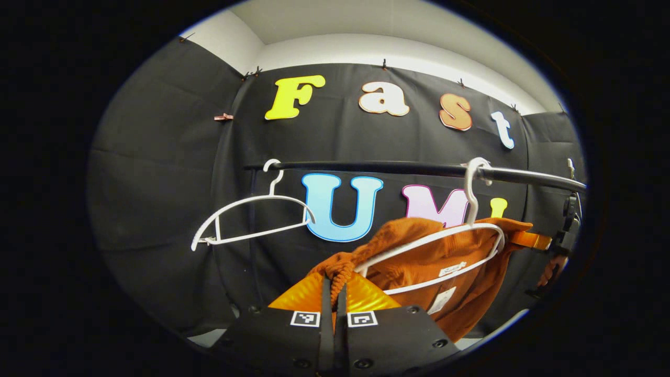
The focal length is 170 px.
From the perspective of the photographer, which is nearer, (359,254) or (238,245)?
(359,254)

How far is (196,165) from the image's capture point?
58.8 cm

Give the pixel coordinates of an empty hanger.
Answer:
(252, 220)

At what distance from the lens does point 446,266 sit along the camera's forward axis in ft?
0.532

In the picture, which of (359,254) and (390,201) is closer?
(359,254)

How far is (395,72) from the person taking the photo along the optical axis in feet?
2.119

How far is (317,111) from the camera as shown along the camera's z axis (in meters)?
0.694

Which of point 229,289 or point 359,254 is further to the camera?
point 229,289

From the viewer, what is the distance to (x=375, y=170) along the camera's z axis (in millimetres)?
218

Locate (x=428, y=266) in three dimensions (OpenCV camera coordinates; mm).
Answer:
(115, 103, 162)

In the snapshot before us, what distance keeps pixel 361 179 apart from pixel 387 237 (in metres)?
0.544

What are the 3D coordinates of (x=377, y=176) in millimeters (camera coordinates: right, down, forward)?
(170, -75, 658)

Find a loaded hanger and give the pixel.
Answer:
(434, 256)

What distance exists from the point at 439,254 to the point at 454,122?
30.53 inches

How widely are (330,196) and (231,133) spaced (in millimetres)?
665

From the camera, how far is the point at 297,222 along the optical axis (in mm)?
709

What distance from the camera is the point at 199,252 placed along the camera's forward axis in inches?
23.55

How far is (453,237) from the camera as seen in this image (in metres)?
0.155

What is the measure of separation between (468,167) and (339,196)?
0.564m
